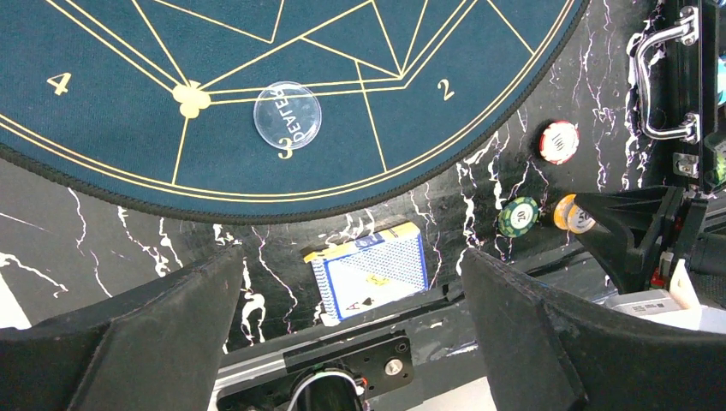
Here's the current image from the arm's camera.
Give me the direct distance from the spot at pixel x=263, y=320 to the spot at pixel x=471, y=223. Measure in cm. No need to be exact. Digits only. 22
Let me know whether the spot at pixel x=640, y=288 is farther from the camera than 20 centimeters. Return a boolean. true
The spot at pixel x=263, y=320 is it farther from camera than the spot at pixel x=503, y=325? Return a boolean. true
What's the depth to the spot at pixel x=471, y=223 in cm? No need to be exact. Digits only. 37
